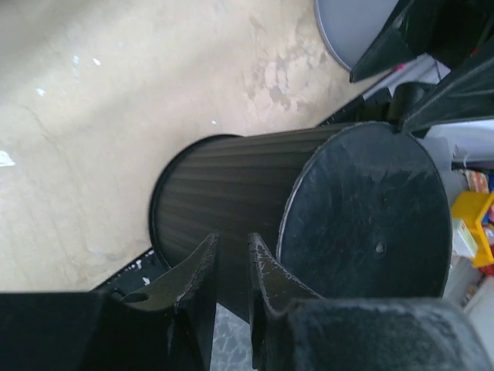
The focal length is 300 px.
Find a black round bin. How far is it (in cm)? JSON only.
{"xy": [345, 201], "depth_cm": 20.2}
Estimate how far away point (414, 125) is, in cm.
21.6
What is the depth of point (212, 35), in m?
0.432
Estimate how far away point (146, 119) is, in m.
0.394
